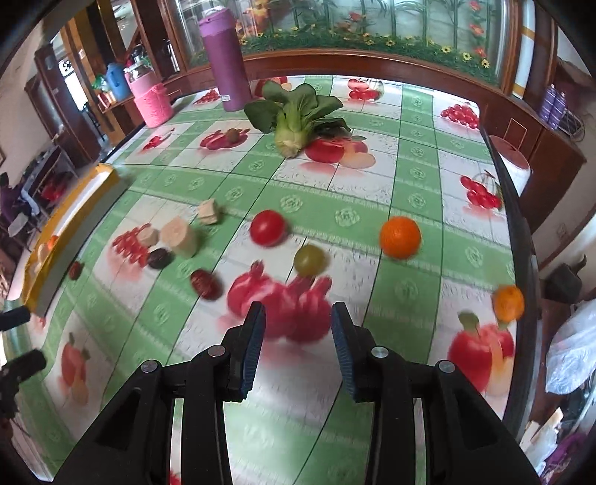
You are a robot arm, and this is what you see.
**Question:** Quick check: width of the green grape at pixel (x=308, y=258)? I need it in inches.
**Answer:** 1.0 in

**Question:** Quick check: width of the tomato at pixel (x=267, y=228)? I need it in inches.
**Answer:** 1.3 in

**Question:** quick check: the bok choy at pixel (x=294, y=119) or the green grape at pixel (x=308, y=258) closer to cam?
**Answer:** the green grape

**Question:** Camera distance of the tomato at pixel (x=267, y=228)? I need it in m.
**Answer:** 0.187 m

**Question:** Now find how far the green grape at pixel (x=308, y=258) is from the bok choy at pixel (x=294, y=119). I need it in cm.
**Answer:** 18.5 cm

